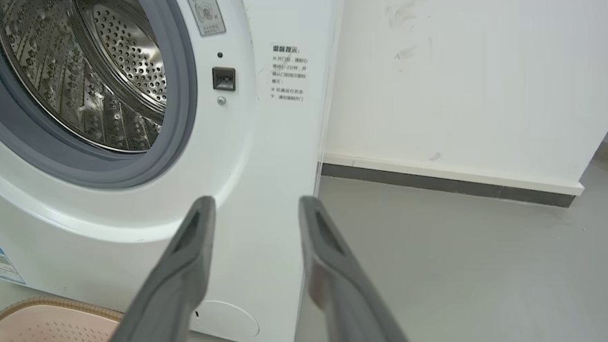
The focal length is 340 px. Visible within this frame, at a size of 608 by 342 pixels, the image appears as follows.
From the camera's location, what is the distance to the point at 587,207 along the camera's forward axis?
1.021 m

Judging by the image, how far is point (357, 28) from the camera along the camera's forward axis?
2.762ft

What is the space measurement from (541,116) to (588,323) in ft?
1.530

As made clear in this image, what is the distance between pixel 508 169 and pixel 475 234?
21.3 centimetres

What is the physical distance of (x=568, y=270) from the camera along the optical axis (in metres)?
0.821

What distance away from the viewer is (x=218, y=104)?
0.343 meters

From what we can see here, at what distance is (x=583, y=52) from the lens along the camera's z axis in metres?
0.812

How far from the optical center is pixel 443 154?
97.5 centimetres

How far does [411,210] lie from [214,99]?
0.741 metres

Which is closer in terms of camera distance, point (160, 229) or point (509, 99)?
point (160, 229)

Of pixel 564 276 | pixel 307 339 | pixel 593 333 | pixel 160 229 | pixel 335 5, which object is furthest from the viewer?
pixel 564 276

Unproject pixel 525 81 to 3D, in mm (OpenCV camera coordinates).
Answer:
(502, -204, 857)

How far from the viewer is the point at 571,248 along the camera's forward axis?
2.882ft

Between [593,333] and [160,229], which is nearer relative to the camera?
[160,229]

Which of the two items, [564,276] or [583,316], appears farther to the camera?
[564,276]

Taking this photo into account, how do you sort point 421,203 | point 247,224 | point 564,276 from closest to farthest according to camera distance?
point 247,224 → point 564,276 → point 421,203

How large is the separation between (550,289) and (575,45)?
0.522 metres

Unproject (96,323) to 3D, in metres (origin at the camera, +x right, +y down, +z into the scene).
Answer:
(-0.308, 0.228, 0.455)

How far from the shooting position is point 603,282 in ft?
2.620

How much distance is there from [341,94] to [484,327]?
2.004ft

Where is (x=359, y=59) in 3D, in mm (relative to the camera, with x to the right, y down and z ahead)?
(131, -274, 878)

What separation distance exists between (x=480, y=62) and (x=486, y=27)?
0.245 feet

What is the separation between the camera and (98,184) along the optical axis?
424 mm
